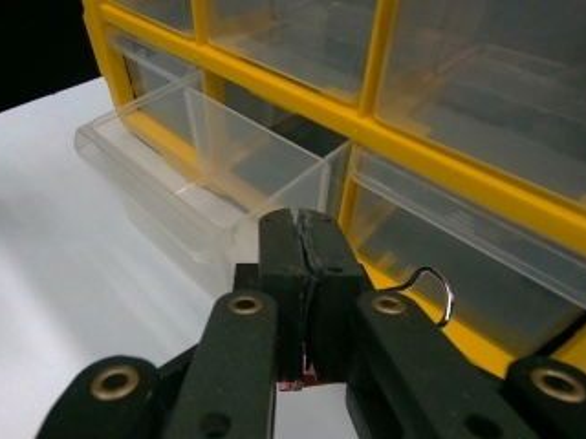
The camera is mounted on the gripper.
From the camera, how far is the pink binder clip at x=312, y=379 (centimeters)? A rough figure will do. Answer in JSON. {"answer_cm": 9}
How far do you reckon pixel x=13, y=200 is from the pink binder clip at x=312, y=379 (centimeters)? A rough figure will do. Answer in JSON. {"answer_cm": 33}
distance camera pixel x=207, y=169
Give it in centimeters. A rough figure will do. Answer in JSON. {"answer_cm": 29}
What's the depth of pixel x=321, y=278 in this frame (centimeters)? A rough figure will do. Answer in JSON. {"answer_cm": 8}
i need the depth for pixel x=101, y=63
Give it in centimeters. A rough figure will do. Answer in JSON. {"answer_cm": 34}
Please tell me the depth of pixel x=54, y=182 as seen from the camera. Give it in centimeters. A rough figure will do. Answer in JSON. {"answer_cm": 33}
